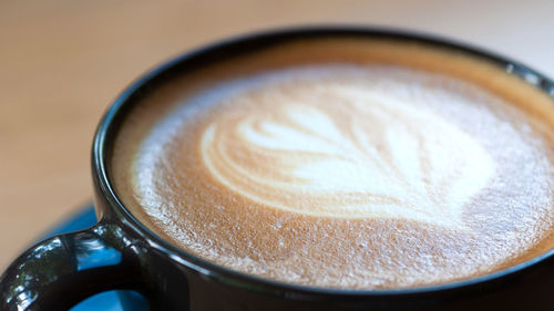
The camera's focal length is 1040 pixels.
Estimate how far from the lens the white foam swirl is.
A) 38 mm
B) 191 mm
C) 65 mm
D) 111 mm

B)

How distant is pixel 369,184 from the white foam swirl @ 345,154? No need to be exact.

12 mm.

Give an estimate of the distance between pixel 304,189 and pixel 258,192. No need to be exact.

8 mm.

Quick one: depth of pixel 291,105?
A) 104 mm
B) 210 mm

B)

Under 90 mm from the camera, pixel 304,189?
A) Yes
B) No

B)

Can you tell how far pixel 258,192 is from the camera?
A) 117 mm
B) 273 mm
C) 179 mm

C)

